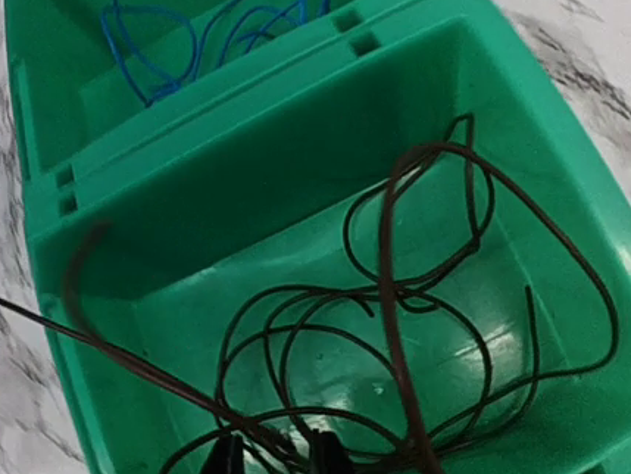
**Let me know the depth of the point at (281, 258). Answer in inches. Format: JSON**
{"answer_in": 7.5}

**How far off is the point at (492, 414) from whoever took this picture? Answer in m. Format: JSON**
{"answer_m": 0.161}

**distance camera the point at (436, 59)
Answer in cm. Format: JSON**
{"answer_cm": 12.6}

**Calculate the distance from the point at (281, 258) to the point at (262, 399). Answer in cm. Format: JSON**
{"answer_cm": 5.4}

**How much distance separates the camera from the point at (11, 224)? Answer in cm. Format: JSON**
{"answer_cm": 23.2}

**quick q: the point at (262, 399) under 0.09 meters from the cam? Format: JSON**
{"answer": false}

